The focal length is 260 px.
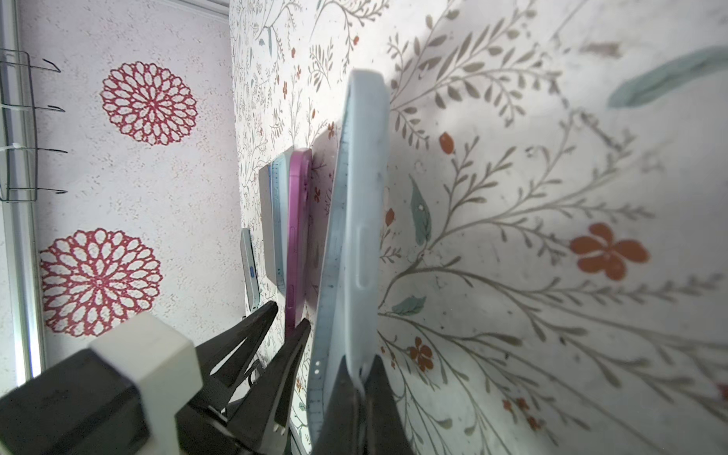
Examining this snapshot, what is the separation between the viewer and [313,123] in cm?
22.4

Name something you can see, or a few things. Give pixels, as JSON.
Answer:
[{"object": "pale blue case", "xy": [357, 188]}]

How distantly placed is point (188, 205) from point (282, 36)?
499 mm

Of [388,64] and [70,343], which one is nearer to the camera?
[388,64]

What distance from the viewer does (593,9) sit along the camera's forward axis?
67mm

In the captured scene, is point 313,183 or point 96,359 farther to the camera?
point 313,183

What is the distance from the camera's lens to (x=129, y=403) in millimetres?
84

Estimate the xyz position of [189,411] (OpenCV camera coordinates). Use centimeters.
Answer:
(-9.6, 9.5, 14.7)

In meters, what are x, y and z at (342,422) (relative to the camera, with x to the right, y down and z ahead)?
(-0.005, 0.045, 0.066)

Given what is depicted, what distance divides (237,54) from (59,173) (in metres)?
0.410

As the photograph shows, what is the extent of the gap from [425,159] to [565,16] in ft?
0.200

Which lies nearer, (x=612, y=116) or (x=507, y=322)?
(x=612, y=116)

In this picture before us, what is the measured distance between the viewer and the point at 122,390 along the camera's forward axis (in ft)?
0.274

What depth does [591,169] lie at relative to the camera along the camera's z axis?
7.0cm

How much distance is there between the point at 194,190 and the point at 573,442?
73.9 cm

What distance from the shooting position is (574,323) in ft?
0.249

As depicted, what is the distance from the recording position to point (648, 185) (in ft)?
0.201

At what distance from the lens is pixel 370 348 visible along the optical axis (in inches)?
3.06
